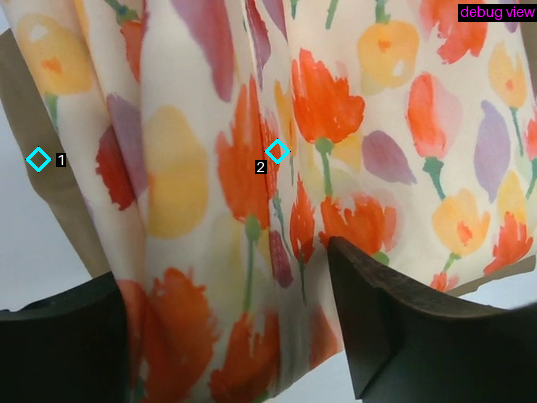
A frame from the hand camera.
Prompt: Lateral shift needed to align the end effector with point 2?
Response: 0.8 cm right

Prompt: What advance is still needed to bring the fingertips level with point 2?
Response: 0.9 cm

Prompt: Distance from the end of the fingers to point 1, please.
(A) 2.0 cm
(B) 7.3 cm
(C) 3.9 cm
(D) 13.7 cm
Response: D

